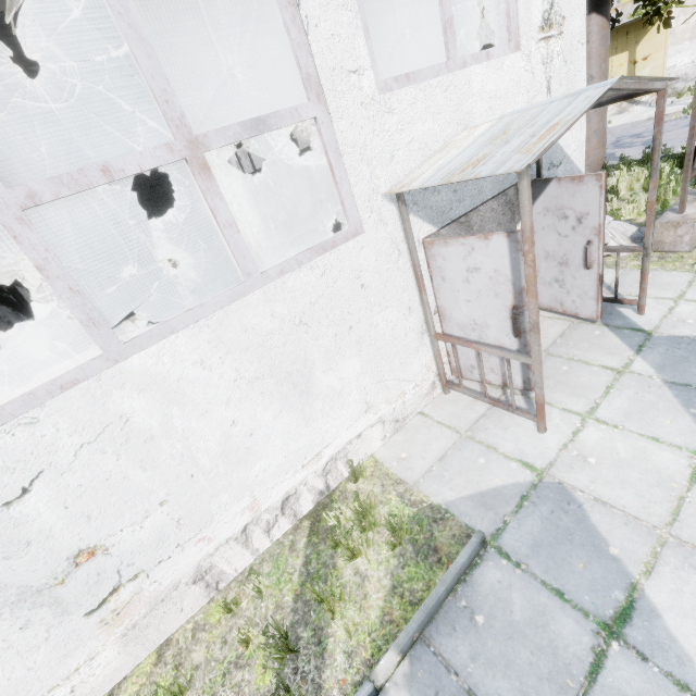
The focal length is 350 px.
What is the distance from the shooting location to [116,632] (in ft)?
10.6

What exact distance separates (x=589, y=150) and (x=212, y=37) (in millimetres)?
9686

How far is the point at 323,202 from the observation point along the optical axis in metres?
12.9

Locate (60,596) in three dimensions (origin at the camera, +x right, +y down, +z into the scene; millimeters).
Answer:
(-2389, 2064, 2891)

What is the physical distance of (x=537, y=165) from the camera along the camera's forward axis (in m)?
5.34

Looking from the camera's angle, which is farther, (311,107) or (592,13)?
(592,13)

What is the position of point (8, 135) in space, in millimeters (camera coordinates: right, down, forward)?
(-10078, -6305, 10320)

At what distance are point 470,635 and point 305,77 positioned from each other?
195 inches

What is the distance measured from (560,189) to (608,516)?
13.7ft

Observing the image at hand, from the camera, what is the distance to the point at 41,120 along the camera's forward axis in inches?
400

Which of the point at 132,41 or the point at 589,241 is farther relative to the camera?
the point at 589,241

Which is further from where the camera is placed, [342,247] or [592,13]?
[592,13]

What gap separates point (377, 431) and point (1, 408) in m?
3.70

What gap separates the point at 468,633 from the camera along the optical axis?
9.24 feet

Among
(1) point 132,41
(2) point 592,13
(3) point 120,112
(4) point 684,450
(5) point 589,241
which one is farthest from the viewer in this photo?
(3) point 120,112

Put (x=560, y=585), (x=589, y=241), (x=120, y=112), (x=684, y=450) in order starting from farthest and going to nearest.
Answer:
(x=120, y=112)
(x=589, y=241)
(x=684, y=450)
(x=560, y=585)

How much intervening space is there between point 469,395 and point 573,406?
48.6 inches

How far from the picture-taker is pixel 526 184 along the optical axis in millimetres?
2793

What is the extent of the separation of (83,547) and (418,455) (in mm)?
3500

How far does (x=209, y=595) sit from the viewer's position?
373 centimetres

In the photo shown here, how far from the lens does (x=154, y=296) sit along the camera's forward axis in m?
9.92

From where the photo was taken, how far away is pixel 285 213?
11.6 m

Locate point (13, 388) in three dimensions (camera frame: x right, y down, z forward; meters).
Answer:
(-7.10, 0.87, 7.39)
